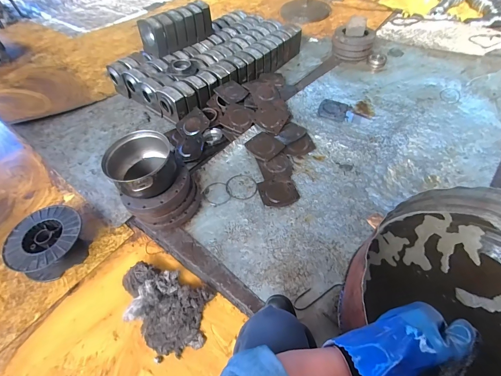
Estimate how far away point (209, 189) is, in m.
1.085
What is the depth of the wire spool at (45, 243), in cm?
96.6
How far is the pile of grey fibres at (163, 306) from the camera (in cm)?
84.2
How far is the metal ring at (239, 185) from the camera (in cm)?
111.2
